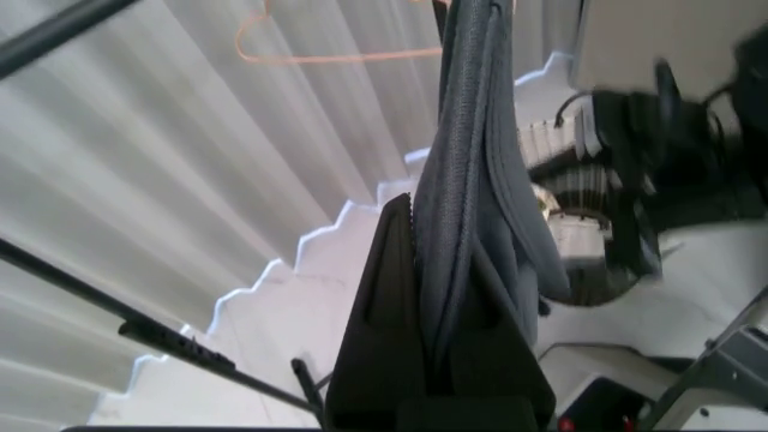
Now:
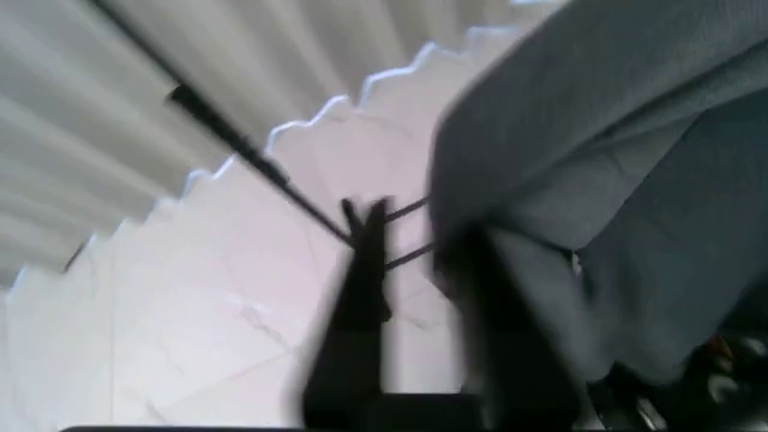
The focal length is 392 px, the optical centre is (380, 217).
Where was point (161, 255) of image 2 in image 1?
out of view
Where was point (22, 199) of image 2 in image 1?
out of view
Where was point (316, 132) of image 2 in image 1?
[259, 296]
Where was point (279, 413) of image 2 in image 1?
out of view
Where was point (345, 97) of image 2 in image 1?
[280, 260]
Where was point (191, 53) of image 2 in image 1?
[133, 254]
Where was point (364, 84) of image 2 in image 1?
[297, 246]
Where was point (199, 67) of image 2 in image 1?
[142, 264]
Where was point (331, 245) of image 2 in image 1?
[293, 412]
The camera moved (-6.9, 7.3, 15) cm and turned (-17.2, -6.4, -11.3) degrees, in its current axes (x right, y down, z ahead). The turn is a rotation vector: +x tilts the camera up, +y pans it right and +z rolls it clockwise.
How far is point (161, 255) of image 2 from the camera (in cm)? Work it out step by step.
Same point in image 1: out of view, so can't triangulate
Depth by eye ≈ 142.1 cm
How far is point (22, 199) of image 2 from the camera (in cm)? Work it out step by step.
Same point in image 1: out of view, so can't triangulate
Depth by eye ≈ 127.3 cm
